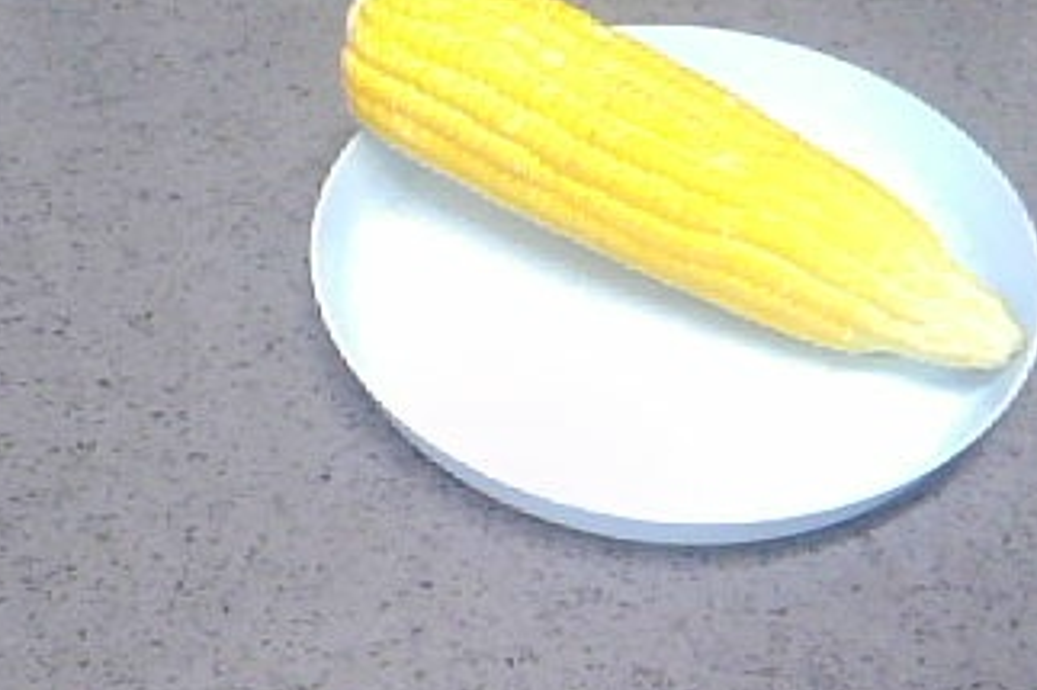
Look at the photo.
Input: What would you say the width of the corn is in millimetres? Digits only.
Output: 45
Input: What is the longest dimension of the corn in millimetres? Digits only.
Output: 183
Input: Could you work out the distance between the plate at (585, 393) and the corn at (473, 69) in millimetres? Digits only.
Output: 83
